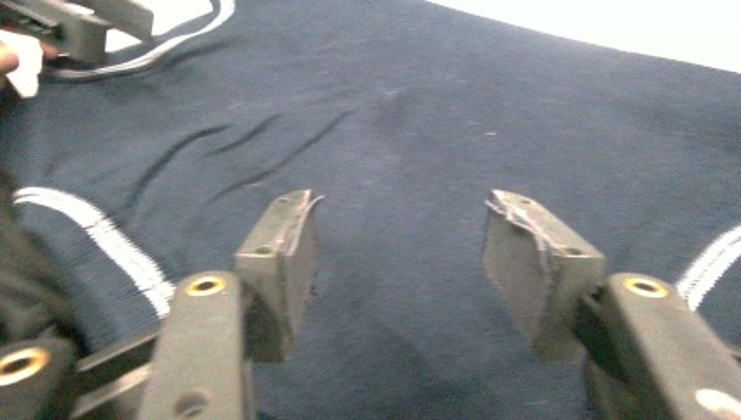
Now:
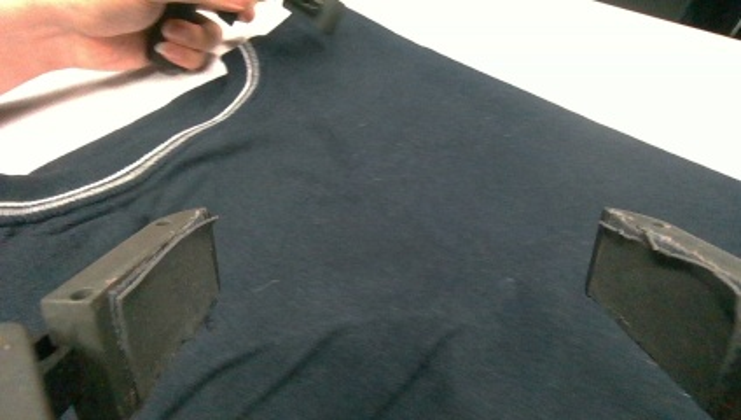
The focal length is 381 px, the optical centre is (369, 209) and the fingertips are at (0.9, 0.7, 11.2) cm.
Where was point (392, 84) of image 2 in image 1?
[332, 7]
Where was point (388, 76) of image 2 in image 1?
[330, 3]
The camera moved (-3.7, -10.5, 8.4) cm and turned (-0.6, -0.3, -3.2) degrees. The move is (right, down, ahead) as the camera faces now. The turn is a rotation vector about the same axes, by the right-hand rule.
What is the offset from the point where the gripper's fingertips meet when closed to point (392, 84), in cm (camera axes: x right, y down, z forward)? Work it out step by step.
Match in image 1: (332, 7)
Lens distortion: small
With the camera's turn undone = (332, 7) rotated by (0.6, 0.3, 3.2) degrees = (345, 0)
Disparity in y = 0 - 84 = -84 px
Pixels from centre = 0 - 209 = -209 px
Depth = (focal length * move down - pixels from centre * move ahead) / disparity = (381 * (-10.5) - (-209) * 8.4) / (-84) = (-4000.5 - (-1755.6)) / (-84) = -2244.9 / (-84) = 26.7 cm
Right of the camera = (x - centre x) * depth / focal length = (392 - 369) * 26.7 / 381 = 1.6 cm
Down from the camera = (y - centre y) * depth / focal length = (84 - 209) * 26.7 / 381 = -8.8 cm
Offset = (right, down, depth) - fingertips = (1.6, -8.8, 26.7) - (0.9, 0.7, 11.2) = (0.7, -9.5, 15.5) cm
Would the fingertips close on that exact spot? no
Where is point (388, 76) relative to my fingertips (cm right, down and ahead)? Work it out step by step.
Match in image 1: (330, 3)
Lens distortion: small
With the camera's turn undone = (330, 3) rotated by (0.6, 0.3, 3.2) degrees = (344, -4)
Disparity in y = -4 - 76 = -80 px
Pixels from centre = -4 - 209 = -213 px
Depth = (focal length * move down - pixels from centre * move ahead) / disparity = (381 * (-10.5) - (-213) * 8.4) / (-80) = (-4000.5 - (-1789.2)) / (-80) = -2211.3 / (-80) = 27.6 cm
Right of the camera = (x - centre x) * depth / focal length = (388 - 369) * 27.6 / 381 = 1.4 cm
Down from the camera = (y - centre y) * depth / focal length = (76 - 209) * 27.6 / 381 = -9.6 cm
Offset = (right, down, depth) - fingertips = (1.4, -9.6, 27.6) - (0.9, 0.7, 11.2) = (0.5, -10.3, 16.4) cm
Would the fingertips close on that exact spot? no
